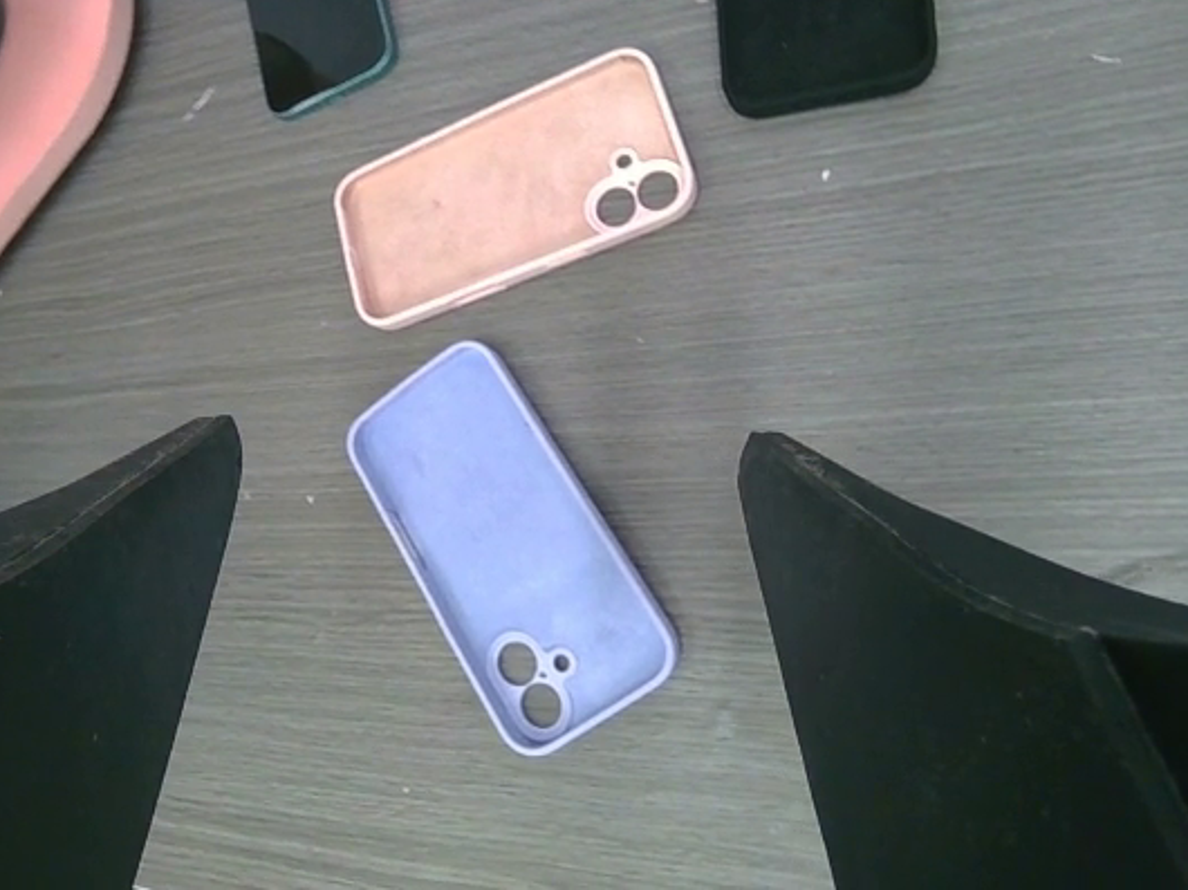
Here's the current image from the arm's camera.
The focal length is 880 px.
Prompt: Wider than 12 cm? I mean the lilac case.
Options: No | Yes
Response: No

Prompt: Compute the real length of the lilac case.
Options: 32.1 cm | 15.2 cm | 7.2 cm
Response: 15.2 cm

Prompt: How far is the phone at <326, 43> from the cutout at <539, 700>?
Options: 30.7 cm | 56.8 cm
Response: 30.7 cm

